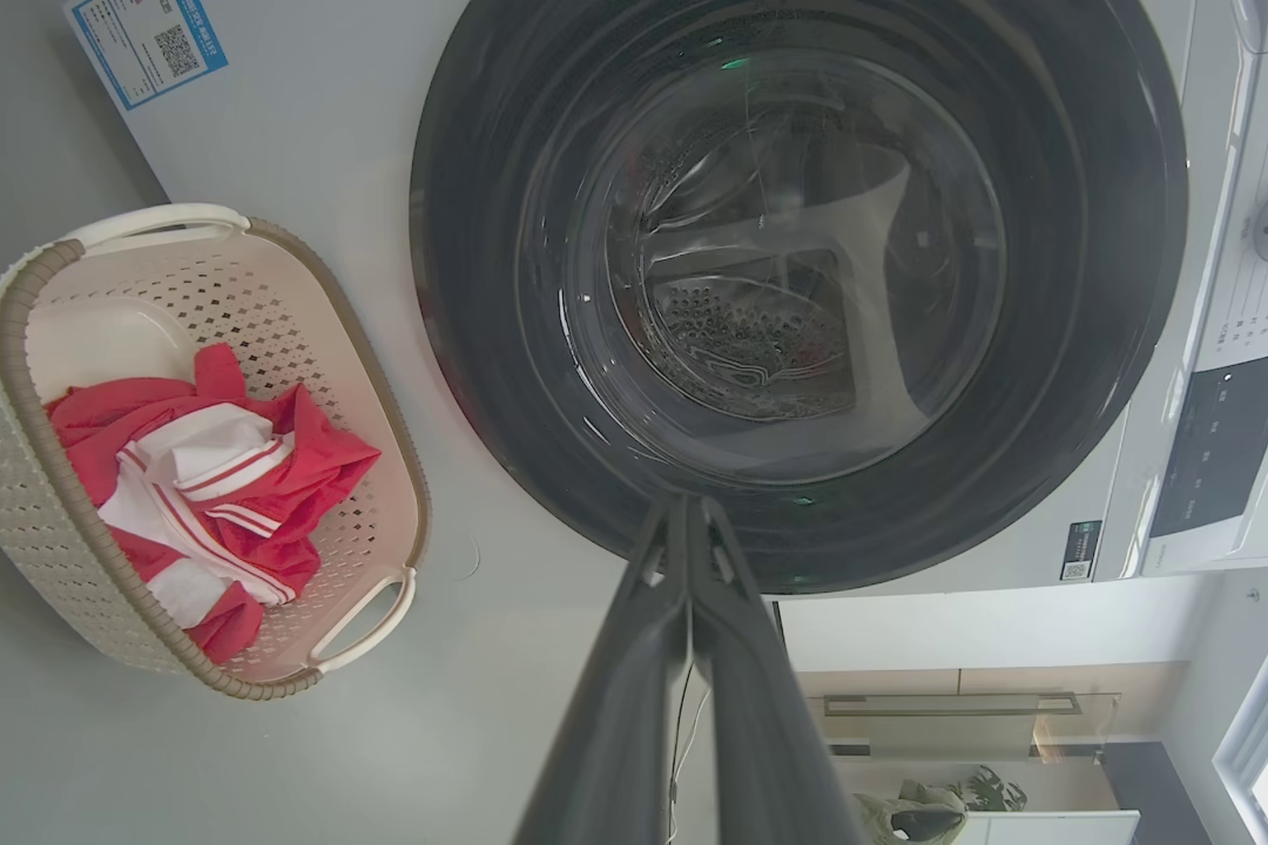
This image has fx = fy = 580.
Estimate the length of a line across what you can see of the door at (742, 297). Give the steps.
Real size ≈ 43.8 cm
Endpoints: (419, 297), (1173, 297)
Size in the image = 1173 - 419 = 754 px
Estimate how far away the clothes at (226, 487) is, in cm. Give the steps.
Real size ≈ 17.6 cm
Endpoints: (119, 380), (313, 574)
Size in the image = sqrt((313 - 119)^2 + (574 - 380)^2) = 274 px
Depth = focal length * real size / size in the image = 580 * 17.6 / 274 = 37.3 cm
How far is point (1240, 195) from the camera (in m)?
0.30
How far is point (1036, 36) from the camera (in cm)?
27.9
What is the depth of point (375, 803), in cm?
53.6
